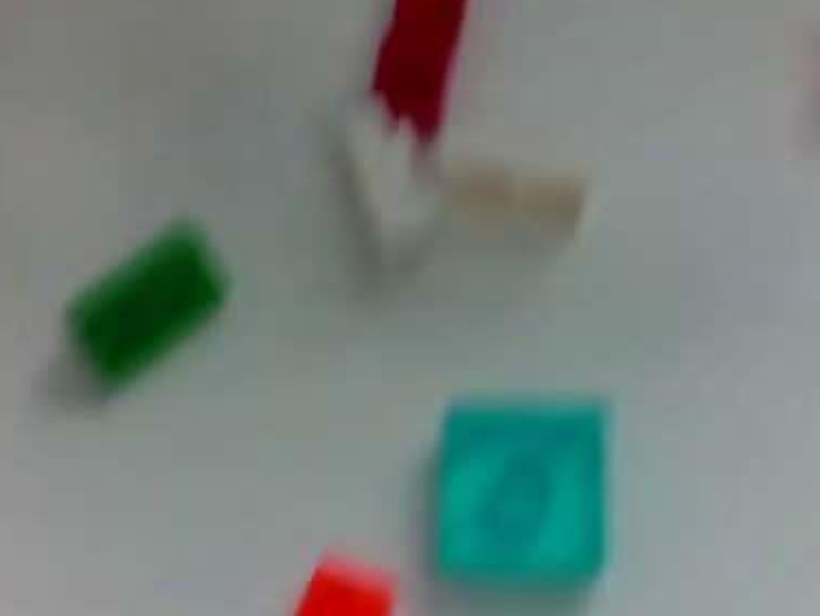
In three-dimensional space, how far apart are the dark red block at <426, 23> and the green block at <147, 303> (centimetres)? Answer: Approximately 9.5 cm.
In three-dimensional space, how far apart are the teal square block at <520, 496> and the small red block at <345, 614> (centimetres)? Answer: Approximately 4.2 cm.
Determine the length of the green block at <147, 303>. Measure in centimetres. Answer: Approximately 3.7 cm.
